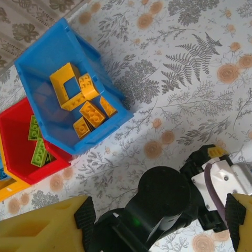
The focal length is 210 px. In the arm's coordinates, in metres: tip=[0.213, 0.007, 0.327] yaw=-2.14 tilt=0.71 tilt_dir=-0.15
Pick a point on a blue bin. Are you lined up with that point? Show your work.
Blue bin: at (32, 87)
Where the gripper would land if lowered straight down: (213, 174)
Gap right in the image ~ -0.353 m
Gap up in the image ~ 0.187 m
Image right, in the arm's axes = (cos(yaw), sin(yaw)) = (cos(-2.14), sin(-2.14)) = (-0.539, -0.842)
Image up, in the arm's axes = (-sin(yaw), cos(yaw)) = (0.842, -0.539)
Move = gap right * image right + gap up * image up = -0.353 * (-0.539, -0.842) + 0.187 * (0.842, -0.539) = (0.348, 0.196) m
Goal = tip + move = (0.213, 0.007) + (0.348, 0.196) = (0.561, 0.203) m
Distance to move = sqrt(0.348**2 + 0.196**2) = 0.399 m
Lined up (within 0.02 m)? 0.399 >= 0.02, so no
